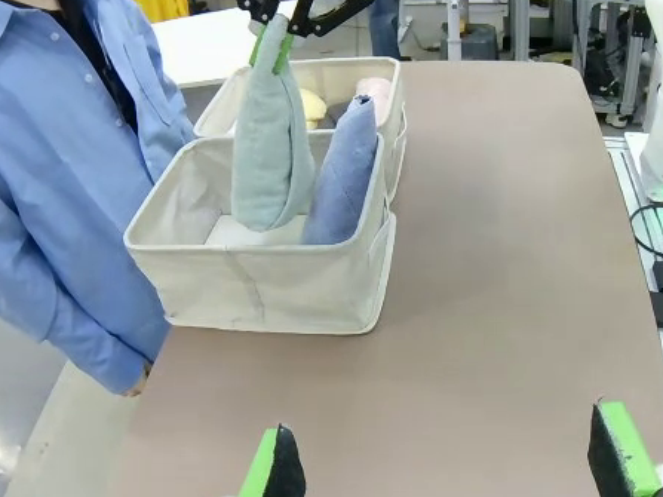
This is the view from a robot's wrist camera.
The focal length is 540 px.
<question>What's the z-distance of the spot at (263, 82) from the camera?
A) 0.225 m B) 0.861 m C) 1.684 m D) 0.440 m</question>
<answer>D</answer>
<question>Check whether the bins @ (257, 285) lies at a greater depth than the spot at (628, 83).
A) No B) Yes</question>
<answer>A</answer>
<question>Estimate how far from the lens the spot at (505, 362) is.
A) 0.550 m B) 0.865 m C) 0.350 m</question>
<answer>A</answer>
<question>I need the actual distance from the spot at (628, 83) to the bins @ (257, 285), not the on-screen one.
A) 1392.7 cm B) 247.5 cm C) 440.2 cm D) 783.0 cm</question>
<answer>B</answer>
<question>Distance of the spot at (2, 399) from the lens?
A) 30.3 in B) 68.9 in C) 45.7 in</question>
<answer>B</answer>
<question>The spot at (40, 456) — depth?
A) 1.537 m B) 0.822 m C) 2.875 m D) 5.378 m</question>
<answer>A</answer>
